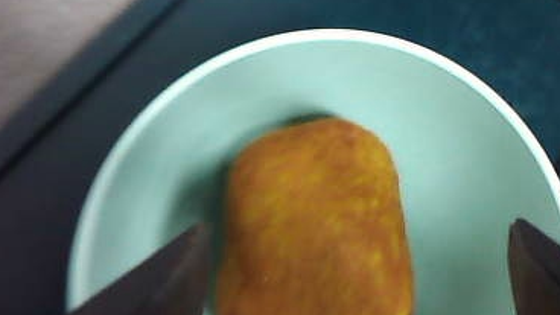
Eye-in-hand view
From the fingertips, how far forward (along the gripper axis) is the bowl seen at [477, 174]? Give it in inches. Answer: 2.9
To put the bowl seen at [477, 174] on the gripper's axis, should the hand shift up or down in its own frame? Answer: down
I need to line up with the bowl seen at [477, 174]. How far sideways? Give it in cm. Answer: right: 3.3
